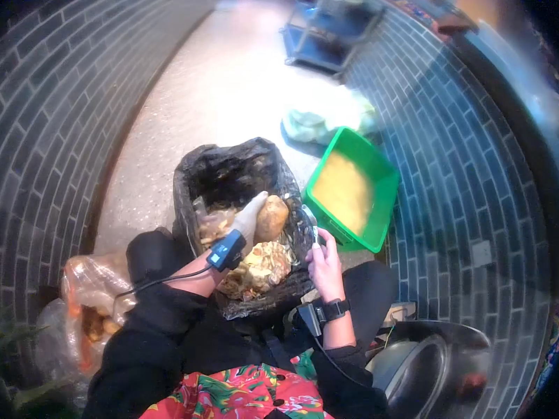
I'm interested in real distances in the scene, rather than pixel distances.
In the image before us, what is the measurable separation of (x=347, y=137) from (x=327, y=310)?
84.7cm

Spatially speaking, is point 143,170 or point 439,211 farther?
point 143,170

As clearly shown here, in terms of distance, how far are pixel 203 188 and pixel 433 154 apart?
983 mm

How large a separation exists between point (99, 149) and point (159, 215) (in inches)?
15.35

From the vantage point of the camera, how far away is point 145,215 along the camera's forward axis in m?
0.78

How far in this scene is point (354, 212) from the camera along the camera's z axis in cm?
97.5

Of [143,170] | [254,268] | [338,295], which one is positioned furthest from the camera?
[143,170]

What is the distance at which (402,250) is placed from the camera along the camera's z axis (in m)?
0.92

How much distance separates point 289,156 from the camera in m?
1.18

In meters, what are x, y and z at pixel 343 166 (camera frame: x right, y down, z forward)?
(0.331, -0.219, 1.053)

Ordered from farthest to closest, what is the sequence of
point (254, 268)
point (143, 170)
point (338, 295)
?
point (143, 170) > point (254, 268) > point (338, 295)

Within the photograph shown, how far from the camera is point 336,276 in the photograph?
36.9 centimetres

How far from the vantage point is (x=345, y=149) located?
3.364 feet

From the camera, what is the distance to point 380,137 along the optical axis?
1106 millimetres

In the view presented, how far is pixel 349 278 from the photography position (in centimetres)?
48.1

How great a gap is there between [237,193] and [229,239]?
0.53 metres

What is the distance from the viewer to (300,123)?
39.67 inches

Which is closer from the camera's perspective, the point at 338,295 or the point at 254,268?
the point at 338,295

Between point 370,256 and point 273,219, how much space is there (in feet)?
2.61

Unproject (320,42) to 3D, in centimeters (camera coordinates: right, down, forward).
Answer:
(36.5, -137.6, 135.5)

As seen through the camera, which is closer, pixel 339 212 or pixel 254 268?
pixel 254 268

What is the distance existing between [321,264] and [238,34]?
2040mm

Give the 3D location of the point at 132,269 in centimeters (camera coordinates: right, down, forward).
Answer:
(-27.6, 11.5, 32.6)
